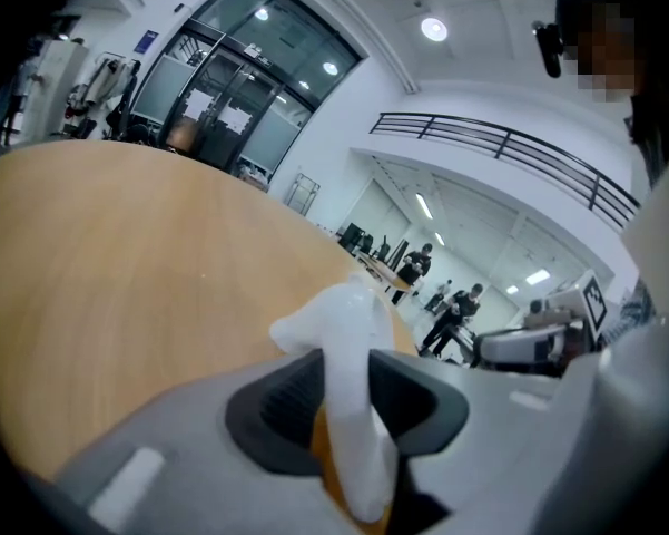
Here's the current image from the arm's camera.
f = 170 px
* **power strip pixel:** not in the image
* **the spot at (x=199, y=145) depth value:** 2.03 meters
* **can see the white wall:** 1
